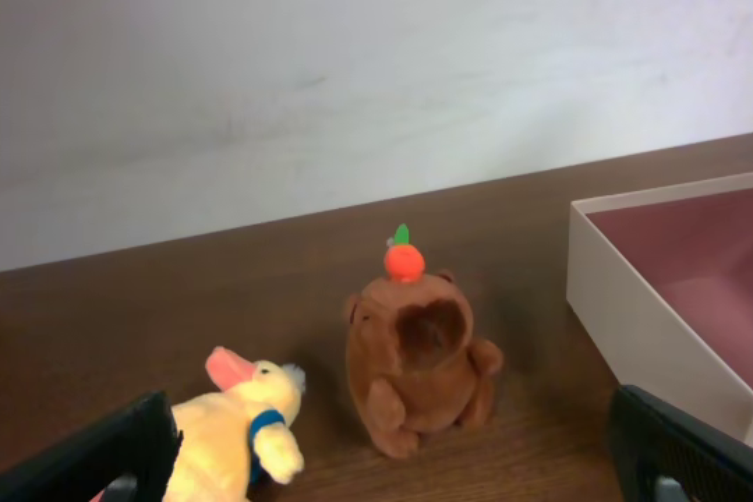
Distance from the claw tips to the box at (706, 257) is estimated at 369 millimeters.
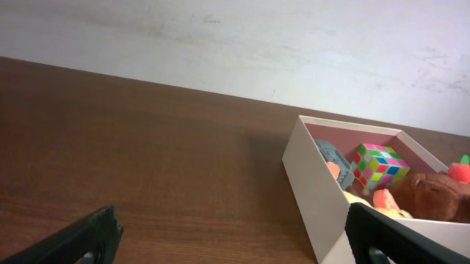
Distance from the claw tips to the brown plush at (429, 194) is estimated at 285 millimeters.
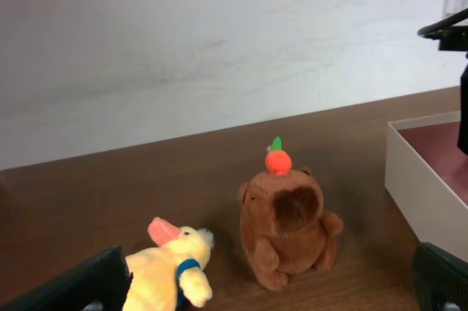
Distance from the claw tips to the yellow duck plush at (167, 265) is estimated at 200 millimeters.
